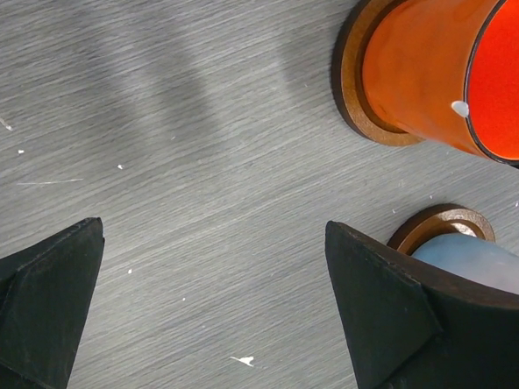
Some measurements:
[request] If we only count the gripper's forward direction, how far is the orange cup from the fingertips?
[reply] approx. 0.068 metres
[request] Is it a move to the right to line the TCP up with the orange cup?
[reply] yes
